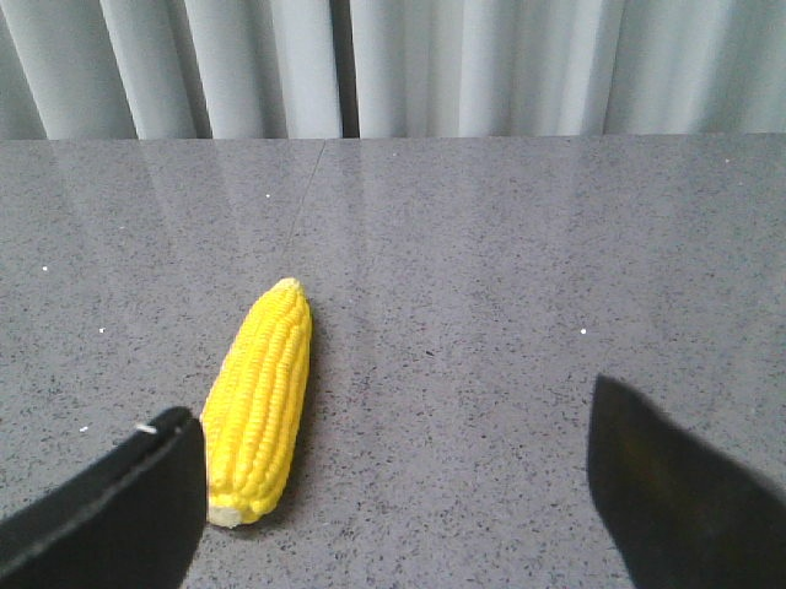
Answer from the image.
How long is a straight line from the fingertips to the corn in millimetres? Roughly 200mm.
